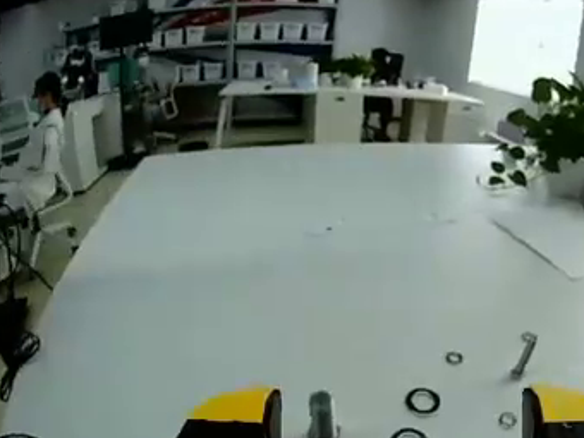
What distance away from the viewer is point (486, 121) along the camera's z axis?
3616 millimetres

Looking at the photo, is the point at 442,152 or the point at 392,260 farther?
the point at 442,152

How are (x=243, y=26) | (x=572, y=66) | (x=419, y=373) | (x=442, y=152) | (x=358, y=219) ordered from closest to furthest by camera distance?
(x=419, y=373)
(x=358, y=219)
(x=442, y=152)
(x=572, y=66)
(x=243, y=26)

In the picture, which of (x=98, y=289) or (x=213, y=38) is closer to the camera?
(x=98, y=289)

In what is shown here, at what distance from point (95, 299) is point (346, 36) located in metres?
5.791

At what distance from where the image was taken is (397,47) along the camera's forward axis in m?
5.359

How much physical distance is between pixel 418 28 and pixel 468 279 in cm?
607.2

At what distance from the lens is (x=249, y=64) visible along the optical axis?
5.413 metres

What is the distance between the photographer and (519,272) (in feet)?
1.607

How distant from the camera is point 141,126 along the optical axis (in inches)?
170.95

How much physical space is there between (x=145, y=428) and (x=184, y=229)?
0.419m

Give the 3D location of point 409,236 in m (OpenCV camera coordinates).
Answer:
(0.207, 0.030, 0.617)

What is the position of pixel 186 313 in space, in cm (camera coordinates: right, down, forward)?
(-14.5, 12.0, 45.7)

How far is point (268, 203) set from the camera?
2.512 feet

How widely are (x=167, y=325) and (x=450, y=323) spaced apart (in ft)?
1.181

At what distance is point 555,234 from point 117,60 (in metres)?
4.617

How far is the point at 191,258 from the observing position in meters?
0.576

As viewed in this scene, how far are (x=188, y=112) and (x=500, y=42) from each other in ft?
14.852

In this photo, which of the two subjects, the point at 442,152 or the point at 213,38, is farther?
the point at 213,38

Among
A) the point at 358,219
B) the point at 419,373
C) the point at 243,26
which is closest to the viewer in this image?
the point at 419,373

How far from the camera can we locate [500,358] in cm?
34.1

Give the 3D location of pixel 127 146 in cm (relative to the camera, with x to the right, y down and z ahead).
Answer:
(-210.1, -87.6, 416.8)

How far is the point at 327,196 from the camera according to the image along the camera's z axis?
792 mm
